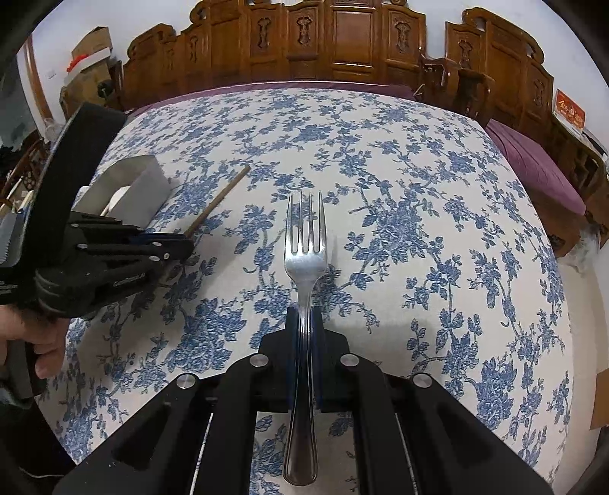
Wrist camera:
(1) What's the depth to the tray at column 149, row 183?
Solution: 8.6in.
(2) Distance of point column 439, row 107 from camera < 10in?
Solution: No.
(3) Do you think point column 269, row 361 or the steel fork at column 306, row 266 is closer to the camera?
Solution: Point column 269, row 361.
